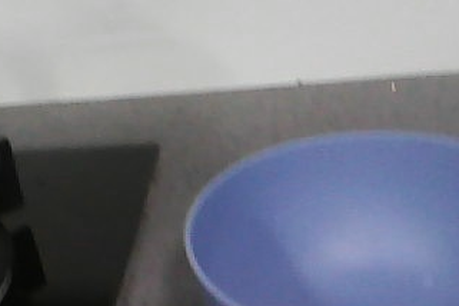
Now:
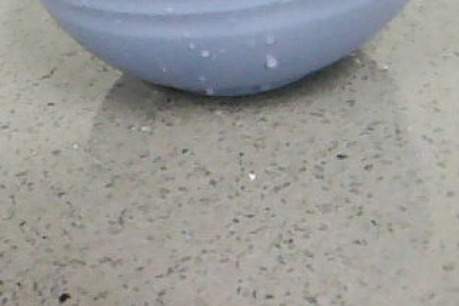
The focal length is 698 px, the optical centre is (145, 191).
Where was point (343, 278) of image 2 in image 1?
out of view
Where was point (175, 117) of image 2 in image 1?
out of view
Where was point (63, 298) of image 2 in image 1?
out of view
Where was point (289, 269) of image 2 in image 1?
out of view
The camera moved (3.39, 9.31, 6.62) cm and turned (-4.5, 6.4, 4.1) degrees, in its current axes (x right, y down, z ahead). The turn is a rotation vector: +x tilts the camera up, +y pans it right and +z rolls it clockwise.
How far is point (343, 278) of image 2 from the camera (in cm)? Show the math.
In image 1: out of view, so can't triangulate
Depth ≈ 16.9 cm
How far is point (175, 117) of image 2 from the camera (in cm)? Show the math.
In image 1: out of view, so can't triangulate
Depth ≈ 23.6 cm
